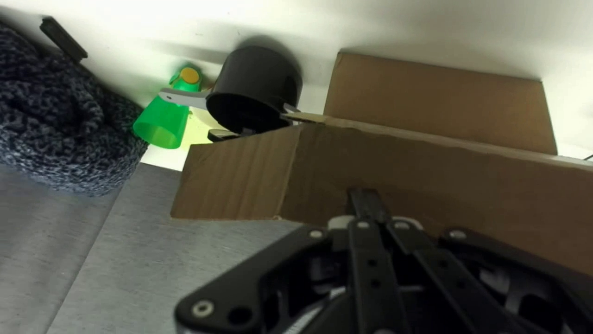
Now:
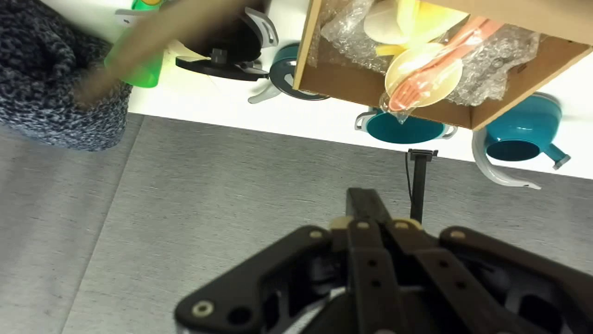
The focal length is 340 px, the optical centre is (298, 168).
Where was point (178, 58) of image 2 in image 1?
[210, 132]
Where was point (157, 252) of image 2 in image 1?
[135, 301]
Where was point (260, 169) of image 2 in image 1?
[249, 222]
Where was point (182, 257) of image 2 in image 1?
[161, 308]
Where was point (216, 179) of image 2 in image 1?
[203, 229]
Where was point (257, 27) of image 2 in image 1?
[291, 119]
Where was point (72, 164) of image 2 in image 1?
[55, 202]
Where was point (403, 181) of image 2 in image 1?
hidden
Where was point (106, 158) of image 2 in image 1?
[92, 198]
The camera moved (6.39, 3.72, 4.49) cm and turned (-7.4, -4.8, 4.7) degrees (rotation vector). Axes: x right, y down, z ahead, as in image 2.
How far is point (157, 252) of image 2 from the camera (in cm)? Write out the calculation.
In image 1: (135, 301)
Lens distortion: small
With the camera's turn undone = (135, 301) rotated by (7.4, 4.8, -4.7) degrees = (183, 260)
Parallax in x = 183 − 157 = 26 px
Pixels from centre = 183 − 298 = -115 px
Depth = (focal length × move right − pixels from centre × move ahead) ÷ parallax = (340 × 6.39 − (-115) × 4.49) ÷ 26 = (2172.6 − (-516.35)) ÷ 26 = 2688.95 ÷ 26 = 103.4 cm
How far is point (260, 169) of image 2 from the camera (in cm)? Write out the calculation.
In image 1: (249, 222)
Lens distortion: small
With the camera's turn undone = (249, 222) rotated by (7.4, 4.8, -4.7) degrees = (281, 180)
Parallax in x = 281 − 260 = 21 px
Pixels from centre = 281 − 298 = -17 px
Depth = (focal length × move right − pixels from centre × move ahead) ÷ parallax = (340 × 6.39 − (-17) × 4.49) ÷ 21 = (2172.6 − (-76.33)) ÷ 21 = 2248.93 ÷ 21 = 107.1 cm
